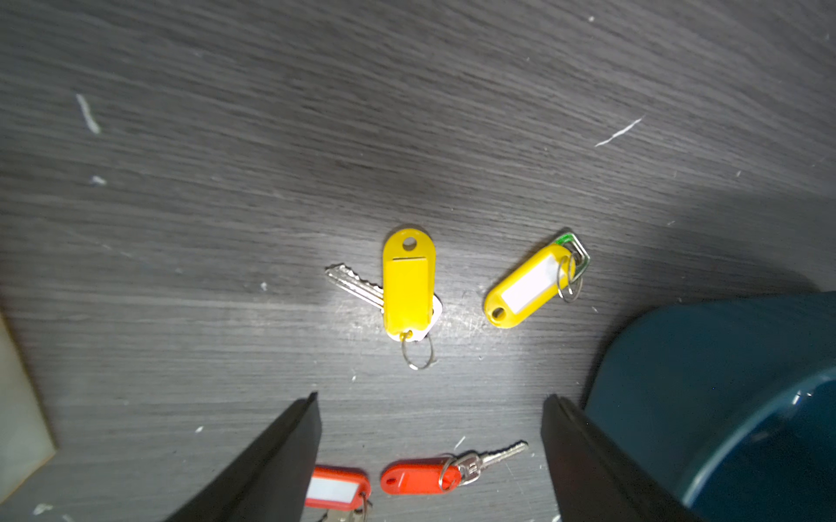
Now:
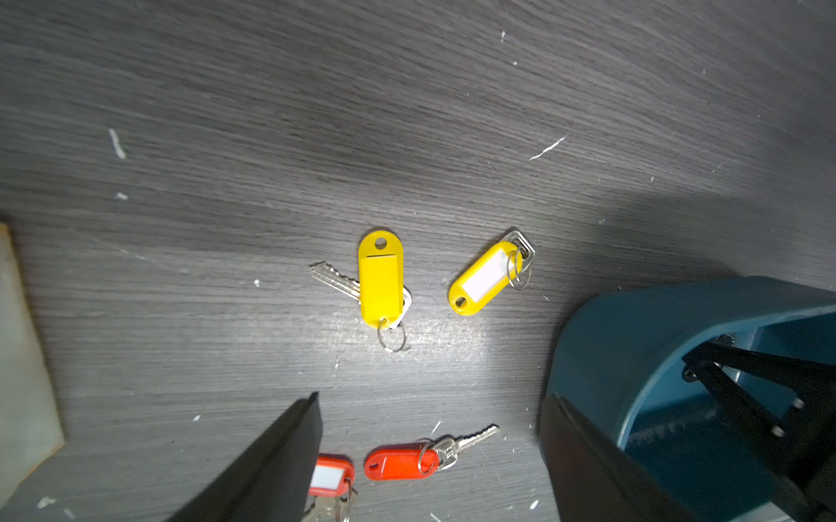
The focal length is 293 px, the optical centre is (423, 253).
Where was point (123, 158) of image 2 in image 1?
[97, 133]
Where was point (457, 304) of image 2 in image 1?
[494, 315]
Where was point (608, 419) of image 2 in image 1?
[672, 465]
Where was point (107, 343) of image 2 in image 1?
[94, 350]
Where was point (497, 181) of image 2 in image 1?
[554, 171]
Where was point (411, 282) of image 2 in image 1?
[442, 289]
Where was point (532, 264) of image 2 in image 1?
[585, 272]
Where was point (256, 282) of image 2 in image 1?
[263, 285]
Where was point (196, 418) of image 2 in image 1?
[199, 429]
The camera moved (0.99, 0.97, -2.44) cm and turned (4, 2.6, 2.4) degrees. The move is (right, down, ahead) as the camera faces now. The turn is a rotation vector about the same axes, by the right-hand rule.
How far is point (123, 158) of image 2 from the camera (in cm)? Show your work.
Same point in image 1: (97, 133)
Lens distortion: small
Without the rotation = (97, 133) rotated by (-4, -2.6, -2.4) degrees = (70, 165)
Disparity in x = 70 − 123 = -53 px
Pixels from centre = 70 − 423 = -353 px
Depth = (focal length × move right − pixels from centre × move ahead) ÷ disparity = (293 × 0.99 − (-353) × (-2.44)) ÷ (-53) = (290.07 − 861.32) ÷ (-53) = -571.25 ÷ (-53) = 10.8 cm
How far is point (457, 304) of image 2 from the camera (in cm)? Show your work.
Same point in image 1: (494, 315)
Lens distortion: small
Without the rotation = (494, 315) rotated by (-4, -2.6, -2.4) degrees = (484, 333)
Disparity in y = 333 − 304 = 29 px
Pixels from centre = 333 − 253 = 80 px
Depth = (focal length × move down − pixels from centre × move ahead) ÷ disparity = (293 × 0.97 − 80 × (-2.44)) ÷ 29 = (284.21 − (-195.2)) ÷ 29 = 479.41 ÷ 29 = 16.5 cm
